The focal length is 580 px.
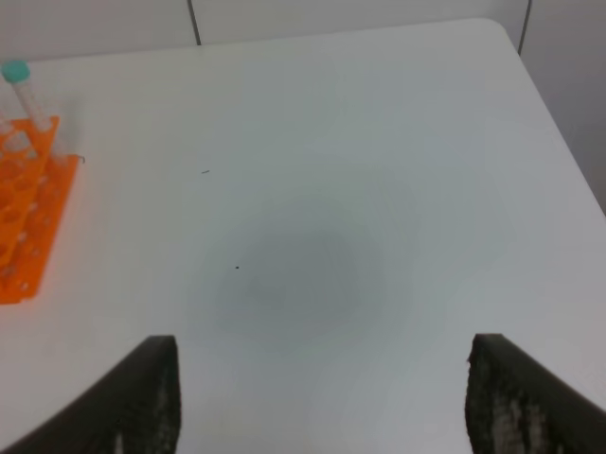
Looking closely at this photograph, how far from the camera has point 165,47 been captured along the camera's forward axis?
68.7cm

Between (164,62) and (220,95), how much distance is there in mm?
94

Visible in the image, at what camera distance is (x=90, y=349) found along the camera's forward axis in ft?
0.354

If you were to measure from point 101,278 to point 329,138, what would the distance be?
0.815 feet

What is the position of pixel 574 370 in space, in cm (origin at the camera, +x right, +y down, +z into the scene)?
(4.6, 2.5, 10.1)

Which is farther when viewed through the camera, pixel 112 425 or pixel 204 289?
pixel 204 289

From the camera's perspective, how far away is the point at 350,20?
68.2 cm

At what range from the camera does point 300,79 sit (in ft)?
2.079

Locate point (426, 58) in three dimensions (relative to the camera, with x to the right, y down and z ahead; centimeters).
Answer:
(13.6, -19.0, 64.8)

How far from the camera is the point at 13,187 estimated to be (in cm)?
47.5

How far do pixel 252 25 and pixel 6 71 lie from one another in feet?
0.960

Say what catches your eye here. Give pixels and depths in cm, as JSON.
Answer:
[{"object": "bare white table", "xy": [312, 189], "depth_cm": 52.2}]

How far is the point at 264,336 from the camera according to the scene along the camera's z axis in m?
0.425

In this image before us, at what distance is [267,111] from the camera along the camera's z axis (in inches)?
23.63

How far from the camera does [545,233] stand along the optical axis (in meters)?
0.475

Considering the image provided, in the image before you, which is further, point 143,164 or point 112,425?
point 143,164

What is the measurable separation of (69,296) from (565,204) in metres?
0.415

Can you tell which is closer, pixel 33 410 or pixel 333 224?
pixel 33 410
